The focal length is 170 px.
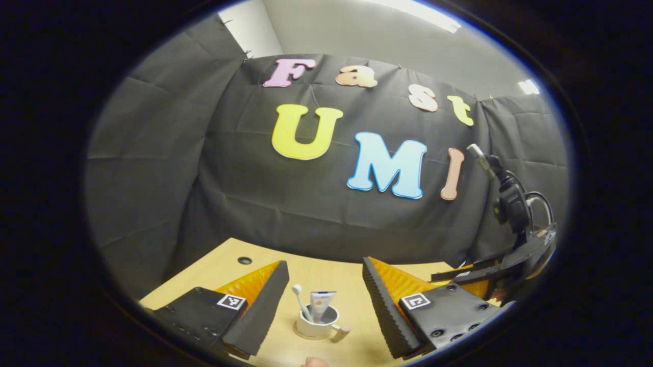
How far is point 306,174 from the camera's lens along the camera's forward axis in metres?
0.788

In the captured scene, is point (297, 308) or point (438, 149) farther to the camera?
point (438, 149)

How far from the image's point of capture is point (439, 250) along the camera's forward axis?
758 millimetres

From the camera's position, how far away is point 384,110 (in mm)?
810

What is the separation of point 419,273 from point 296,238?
0.670 meters

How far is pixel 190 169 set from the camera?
71.3 cm

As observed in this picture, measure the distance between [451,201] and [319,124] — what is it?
895mm

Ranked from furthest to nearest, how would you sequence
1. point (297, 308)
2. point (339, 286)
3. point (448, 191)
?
1. point (448, 191)
2. point (339, 286)
3. point (297, 308)

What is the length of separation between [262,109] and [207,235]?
3.007ft

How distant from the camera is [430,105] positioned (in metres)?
0.807

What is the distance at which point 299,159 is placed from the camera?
2.590 ft

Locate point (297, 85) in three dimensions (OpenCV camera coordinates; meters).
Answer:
(-0.187, -0.706, 0.815)

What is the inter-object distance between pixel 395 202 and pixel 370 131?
1.442 ft

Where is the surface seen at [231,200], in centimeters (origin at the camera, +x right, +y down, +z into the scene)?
(-52.1, 8.4, 77.4)

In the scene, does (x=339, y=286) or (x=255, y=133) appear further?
(x=255, y=133)

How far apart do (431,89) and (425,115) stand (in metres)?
0.358

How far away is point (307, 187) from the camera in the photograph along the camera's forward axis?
0.786 m

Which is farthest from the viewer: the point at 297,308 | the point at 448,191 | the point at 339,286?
the point at 448,191

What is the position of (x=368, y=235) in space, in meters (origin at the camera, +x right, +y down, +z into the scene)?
(0.202, 0.275, 0.768)

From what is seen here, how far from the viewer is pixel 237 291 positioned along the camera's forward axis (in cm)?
6.7

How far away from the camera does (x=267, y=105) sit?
0.796 metres

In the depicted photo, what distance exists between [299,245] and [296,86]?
1043 millimetres
